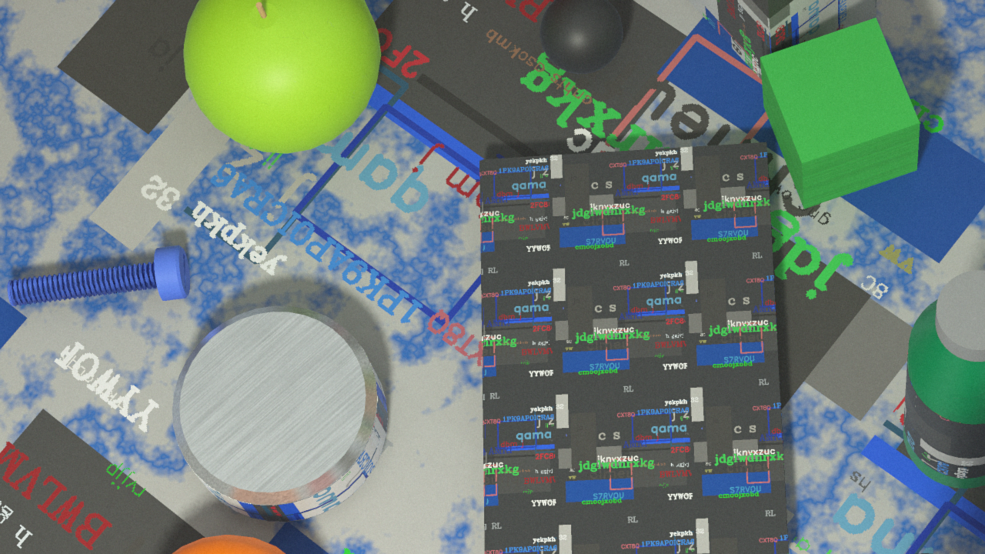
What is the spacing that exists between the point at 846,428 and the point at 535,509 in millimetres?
131

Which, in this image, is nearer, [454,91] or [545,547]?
[545,547]

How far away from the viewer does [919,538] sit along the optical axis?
1079 mm

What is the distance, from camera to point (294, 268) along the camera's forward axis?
115.3 centimetres

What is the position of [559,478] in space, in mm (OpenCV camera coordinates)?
(27, 82, 1090)

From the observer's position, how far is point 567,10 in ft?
3.74

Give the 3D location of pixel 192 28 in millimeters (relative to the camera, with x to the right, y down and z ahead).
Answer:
(-125, -104, 1128)

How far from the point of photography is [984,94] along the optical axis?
3.744ft

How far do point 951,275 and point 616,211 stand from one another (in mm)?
141

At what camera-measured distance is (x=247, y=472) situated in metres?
1.09

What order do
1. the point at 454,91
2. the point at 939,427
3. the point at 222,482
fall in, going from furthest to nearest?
the point at 454,91 → the point at 222,482 → the point at 939,427

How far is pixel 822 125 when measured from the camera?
1091 mm

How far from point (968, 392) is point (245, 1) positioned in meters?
0.34

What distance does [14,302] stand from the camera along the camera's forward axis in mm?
1151

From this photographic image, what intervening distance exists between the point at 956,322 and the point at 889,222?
177 millimetres

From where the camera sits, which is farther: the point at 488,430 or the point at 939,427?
the point at 488,430

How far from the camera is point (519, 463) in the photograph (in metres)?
1.09

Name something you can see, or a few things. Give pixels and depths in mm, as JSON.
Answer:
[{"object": "block", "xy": [840, 113], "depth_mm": 1092}, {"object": "can", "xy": [280, 413], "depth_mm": 1094}]
